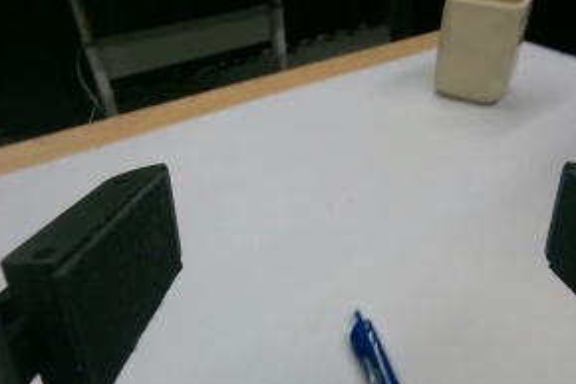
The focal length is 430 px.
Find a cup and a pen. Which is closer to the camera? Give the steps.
Cup: pixel (487, 6), depth ≈ 42.1 cm
Pen: pixel (366, 347), depth ≈ 23.4 cm
Compare the depths: 23.4 < 42.1
Closer to the camera: pen
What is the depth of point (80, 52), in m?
1.55
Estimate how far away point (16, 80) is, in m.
1.44
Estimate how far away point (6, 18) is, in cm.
132.6
